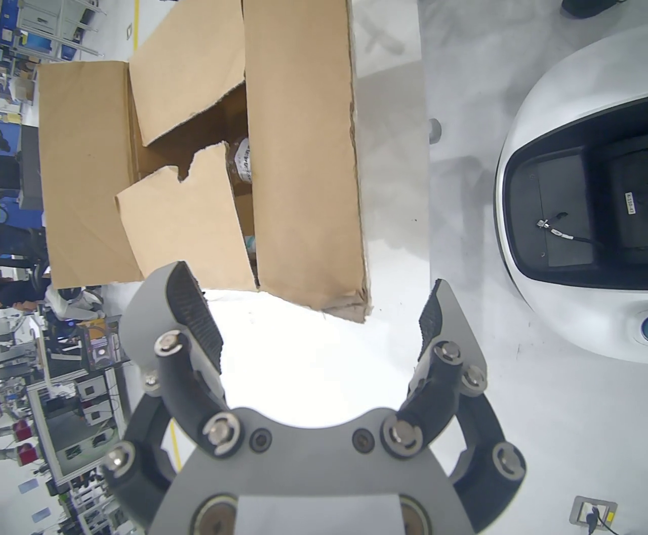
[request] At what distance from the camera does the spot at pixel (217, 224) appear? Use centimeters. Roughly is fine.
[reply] 21 cm from the camera.
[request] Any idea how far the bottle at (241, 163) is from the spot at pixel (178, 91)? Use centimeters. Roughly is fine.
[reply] About 11 cm.
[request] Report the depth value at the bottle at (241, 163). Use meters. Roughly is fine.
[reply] That's 0.34 m.
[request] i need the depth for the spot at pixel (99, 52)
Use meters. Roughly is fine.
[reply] It's 2.41 m away.
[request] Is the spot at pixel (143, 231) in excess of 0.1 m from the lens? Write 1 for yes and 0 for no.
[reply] 1
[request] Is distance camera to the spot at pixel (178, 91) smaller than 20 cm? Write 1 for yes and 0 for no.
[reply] 0
